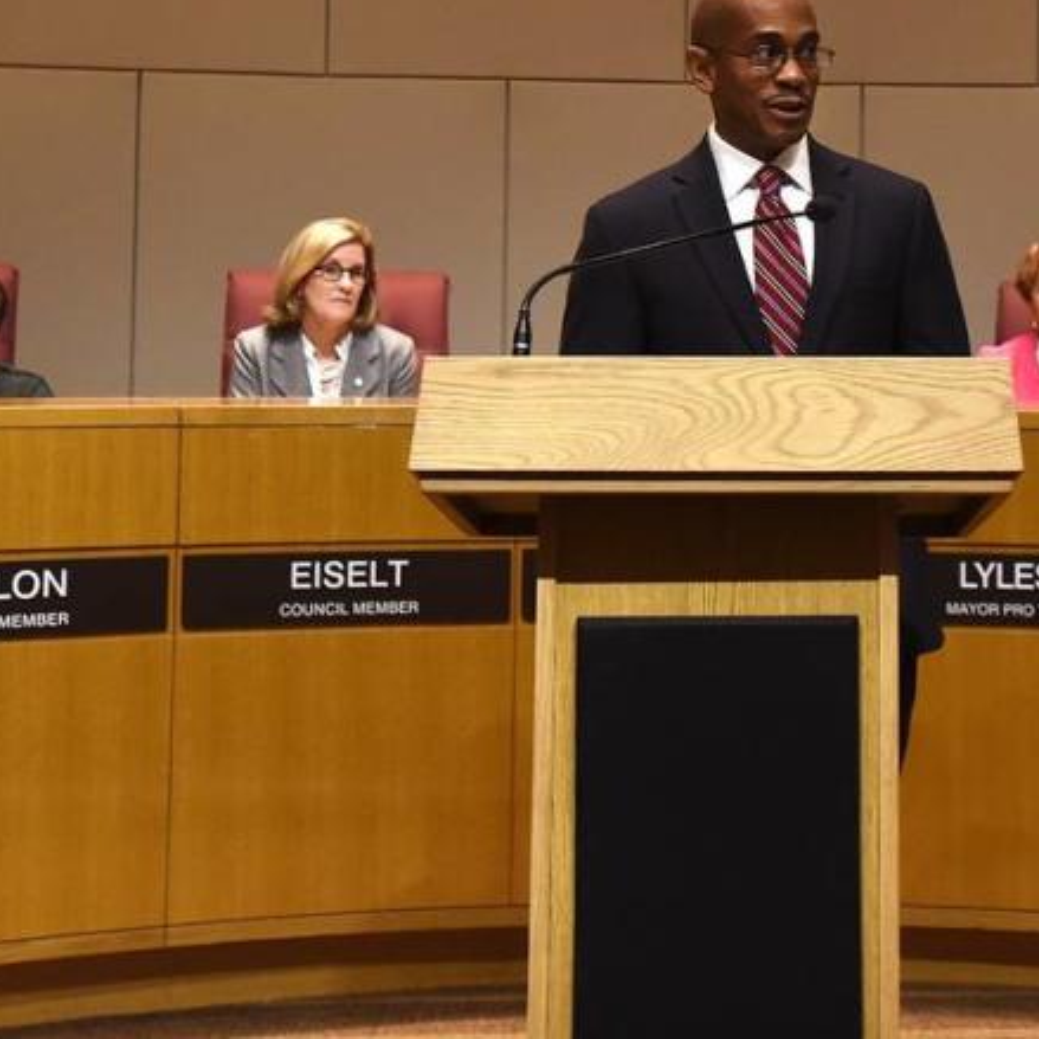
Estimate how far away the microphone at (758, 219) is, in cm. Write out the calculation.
Edges: (510, 351), (829, 202)
Actual size across the line of sight ~ 38.7 cm
Apparent size = sqrt((829 - 510)**2 + (351 - 202)**2) = 352 px
Focal length ~ 2010 px
Depth = focal length * actual size / apparent size = 2010 * 38.7 / 352 = 221.0 cm
